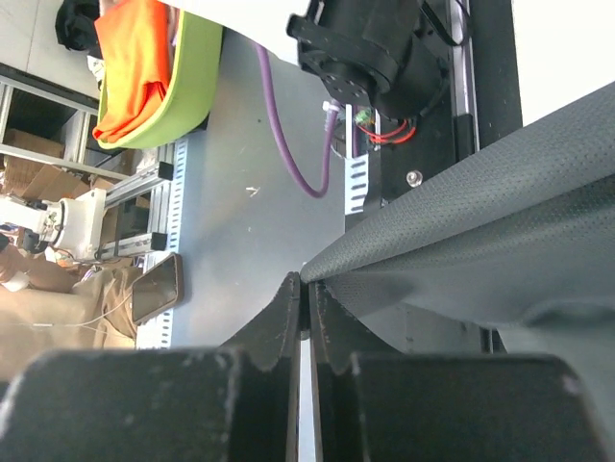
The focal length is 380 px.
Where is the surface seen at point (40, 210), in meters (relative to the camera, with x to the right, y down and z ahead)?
(-0.562, -0.054, 0.779)

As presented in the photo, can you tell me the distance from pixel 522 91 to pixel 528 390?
0.317 m

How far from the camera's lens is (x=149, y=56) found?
1.619 ft

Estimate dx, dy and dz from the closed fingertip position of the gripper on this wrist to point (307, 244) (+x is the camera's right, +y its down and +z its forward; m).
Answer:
(0.000, -0.008, 0.258)

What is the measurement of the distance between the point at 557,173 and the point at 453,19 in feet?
0.993

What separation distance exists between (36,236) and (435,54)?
0.834 m

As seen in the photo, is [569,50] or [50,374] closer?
[50,374]

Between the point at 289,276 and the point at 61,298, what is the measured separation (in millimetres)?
904

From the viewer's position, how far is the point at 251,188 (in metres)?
0.493

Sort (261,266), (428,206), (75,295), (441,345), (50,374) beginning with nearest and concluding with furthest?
1. (50,374)
2. (428,206)
3. (441,345)
4. (261,266)
5. (75,295)

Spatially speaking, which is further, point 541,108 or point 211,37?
point 211,37

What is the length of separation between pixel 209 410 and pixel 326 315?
2.75 inches

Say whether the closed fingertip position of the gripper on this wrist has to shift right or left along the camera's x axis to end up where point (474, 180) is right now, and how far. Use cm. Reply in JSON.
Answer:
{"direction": "right", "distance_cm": 4.6}

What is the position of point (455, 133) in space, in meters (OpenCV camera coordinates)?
(0.123, -0.086, 0.311)

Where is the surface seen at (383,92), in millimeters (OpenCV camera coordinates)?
(53, -101, 265)

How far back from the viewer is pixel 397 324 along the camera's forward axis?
32.0cm

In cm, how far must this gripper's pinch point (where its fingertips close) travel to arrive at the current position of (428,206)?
6.1

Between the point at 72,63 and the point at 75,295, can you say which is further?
the point at 72,63

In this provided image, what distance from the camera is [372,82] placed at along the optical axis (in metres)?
0.252

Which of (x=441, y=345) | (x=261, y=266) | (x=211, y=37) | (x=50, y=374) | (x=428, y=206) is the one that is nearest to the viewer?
(x=50, y=374)

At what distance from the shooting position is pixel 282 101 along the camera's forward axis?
18.92 inches

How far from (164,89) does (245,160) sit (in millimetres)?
140

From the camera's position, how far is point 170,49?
497 millimetres

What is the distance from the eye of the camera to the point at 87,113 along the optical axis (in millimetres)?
2382

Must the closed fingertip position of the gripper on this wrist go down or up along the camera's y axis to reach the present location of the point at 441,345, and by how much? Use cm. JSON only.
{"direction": "down", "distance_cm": 6.8}

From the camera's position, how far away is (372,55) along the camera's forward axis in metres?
0.231

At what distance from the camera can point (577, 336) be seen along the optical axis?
0.227 m
